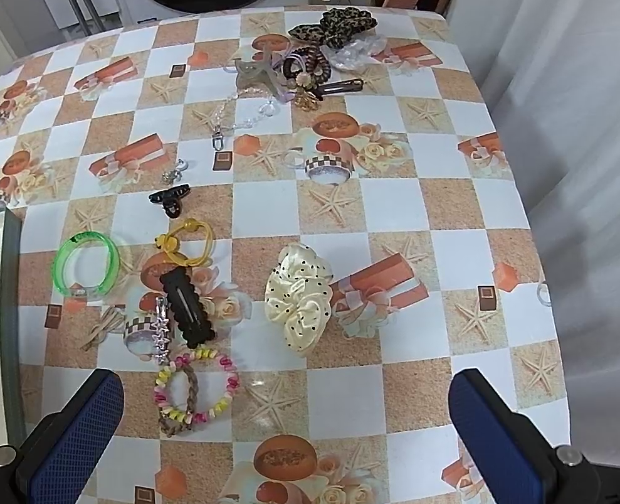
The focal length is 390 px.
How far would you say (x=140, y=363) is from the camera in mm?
318

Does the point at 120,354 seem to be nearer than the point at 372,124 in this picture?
Yes

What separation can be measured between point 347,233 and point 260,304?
0.358 ft

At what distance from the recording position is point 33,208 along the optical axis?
378 millimetres

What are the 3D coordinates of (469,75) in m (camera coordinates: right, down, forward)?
(0.232, -0.253, 0.482)

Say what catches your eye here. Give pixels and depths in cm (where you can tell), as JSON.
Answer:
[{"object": "table", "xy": [452, 212], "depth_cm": 39.1}, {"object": "leopard bow", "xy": [333, 24], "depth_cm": 45.8}, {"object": "bead bracelet", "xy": [198, 391]}]

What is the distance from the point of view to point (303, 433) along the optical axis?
0.990 feet

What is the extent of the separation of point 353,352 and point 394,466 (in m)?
0.110

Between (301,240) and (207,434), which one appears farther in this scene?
(301,240)

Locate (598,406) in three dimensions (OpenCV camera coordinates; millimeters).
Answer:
(457, 233, 442)

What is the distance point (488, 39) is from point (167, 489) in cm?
91.6

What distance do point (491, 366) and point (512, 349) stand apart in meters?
0.030

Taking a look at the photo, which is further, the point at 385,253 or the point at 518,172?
the point at 518,172

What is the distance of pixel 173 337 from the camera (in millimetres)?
329

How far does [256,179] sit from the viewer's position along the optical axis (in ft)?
1.305

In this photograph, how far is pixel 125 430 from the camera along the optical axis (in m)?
0.293

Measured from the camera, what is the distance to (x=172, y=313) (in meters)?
0.338

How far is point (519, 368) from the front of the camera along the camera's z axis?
0.324m
